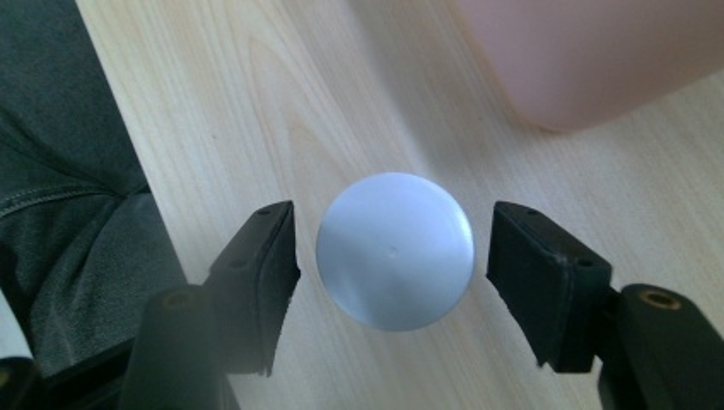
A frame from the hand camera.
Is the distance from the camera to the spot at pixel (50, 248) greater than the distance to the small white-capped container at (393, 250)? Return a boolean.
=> true
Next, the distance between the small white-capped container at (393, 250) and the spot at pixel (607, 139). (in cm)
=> 10.0
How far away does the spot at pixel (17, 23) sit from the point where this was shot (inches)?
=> 10.2
